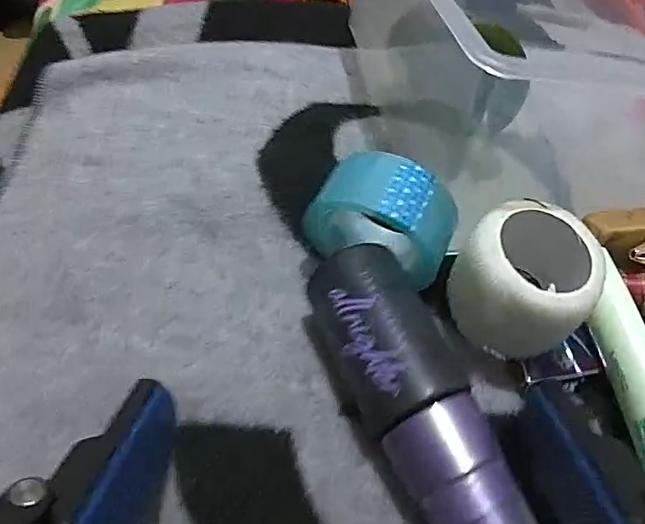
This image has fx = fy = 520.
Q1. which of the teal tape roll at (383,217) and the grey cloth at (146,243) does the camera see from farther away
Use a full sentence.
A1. In terms of distance to the camera, between the teal tape roll at (383,217) and the grey cloth at (146,243) the larger belongs to the grey cloth.

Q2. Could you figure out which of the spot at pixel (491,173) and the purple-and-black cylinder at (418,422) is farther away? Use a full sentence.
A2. Comparing the purple-and-black cylinder at (418,422) and the spot at pixel (491,173), the more distant object is the spot at pixel (491,173).

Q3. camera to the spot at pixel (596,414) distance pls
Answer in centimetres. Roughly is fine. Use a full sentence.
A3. The distance between the lens and the spot at pixel (596,414) is 13 centimetres.

